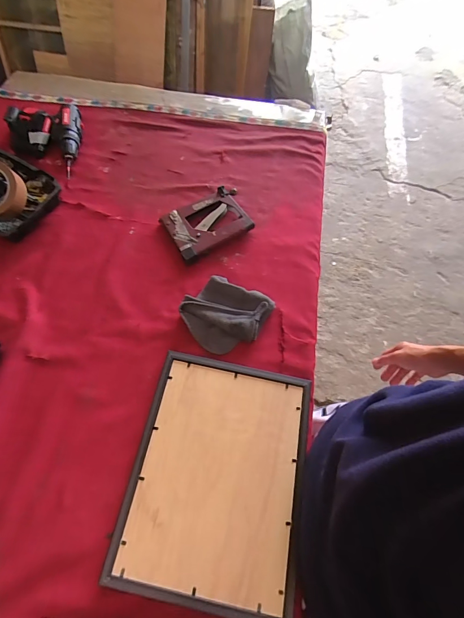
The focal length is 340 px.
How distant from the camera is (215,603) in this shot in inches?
17.06

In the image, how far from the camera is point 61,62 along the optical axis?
1.48 m

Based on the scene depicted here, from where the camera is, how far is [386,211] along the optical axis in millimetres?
1874

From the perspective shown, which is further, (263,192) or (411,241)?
(411,241)

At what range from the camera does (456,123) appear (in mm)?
2251

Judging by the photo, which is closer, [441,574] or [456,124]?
[441,574]

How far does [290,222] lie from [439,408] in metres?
0.51

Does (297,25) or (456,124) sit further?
(456,124)

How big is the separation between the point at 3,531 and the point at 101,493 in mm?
130

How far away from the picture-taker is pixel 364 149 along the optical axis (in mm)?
2084

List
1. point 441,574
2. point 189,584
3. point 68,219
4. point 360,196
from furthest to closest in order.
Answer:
point 360,196
point 68,219
point 189,584
point 441,574

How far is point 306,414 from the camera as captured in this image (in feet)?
1.78

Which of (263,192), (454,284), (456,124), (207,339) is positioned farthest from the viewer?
(456,124)

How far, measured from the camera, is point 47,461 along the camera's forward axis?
0.50m

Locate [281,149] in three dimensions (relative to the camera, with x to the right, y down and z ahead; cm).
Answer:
(12.2, -40.2, 82.5)

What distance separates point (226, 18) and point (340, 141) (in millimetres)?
1025

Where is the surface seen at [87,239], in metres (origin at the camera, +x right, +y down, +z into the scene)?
(-0.297, -0.143, 0.673)

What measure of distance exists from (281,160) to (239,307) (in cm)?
43.0

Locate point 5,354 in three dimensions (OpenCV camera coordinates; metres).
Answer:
(-0.371, 0.072, 0.545)

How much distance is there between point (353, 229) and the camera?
1.80m

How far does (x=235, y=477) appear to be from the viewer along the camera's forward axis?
1.636 feet

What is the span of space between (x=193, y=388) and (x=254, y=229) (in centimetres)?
35.0

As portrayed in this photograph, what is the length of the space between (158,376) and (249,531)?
25.3 cm
